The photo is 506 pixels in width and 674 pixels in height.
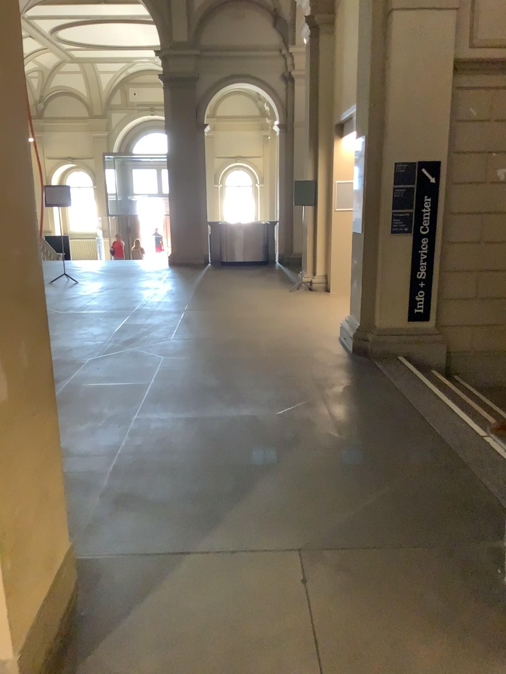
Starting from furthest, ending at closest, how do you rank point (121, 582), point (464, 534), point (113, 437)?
point (113, 437)
point (464, 534)
point (121, 582)

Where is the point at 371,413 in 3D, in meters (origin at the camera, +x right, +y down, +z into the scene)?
(0.86, 0.60, 4.01)

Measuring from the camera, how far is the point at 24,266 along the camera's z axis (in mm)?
1694

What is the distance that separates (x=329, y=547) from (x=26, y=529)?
52.7 inches

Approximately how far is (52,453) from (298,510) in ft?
4.28

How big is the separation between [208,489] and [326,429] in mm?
1066

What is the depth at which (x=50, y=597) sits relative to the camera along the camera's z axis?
1.92 metres

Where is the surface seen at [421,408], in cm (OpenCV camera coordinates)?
(124, 58, 411)

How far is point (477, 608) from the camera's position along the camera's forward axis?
2111 mm

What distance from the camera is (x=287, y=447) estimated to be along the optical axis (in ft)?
11.4

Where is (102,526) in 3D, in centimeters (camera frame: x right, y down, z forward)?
(-71, 93, 266)

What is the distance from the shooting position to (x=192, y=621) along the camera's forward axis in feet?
6.76

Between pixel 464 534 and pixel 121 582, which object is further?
pixel 464 534

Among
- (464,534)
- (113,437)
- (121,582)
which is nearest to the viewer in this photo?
(121,582)

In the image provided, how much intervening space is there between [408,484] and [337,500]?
0.43m

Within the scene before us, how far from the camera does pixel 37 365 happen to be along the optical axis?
1823 mm

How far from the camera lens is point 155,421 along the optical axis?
3924 mm

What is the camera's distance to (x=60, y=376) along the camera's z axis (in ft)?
16.0

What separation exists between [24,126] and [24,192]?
0.20 m

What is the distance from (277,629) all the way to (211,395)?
250 cm

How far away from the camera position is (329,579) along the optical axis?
229 centimetres

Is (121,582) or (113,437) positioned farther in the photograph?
(113,437)
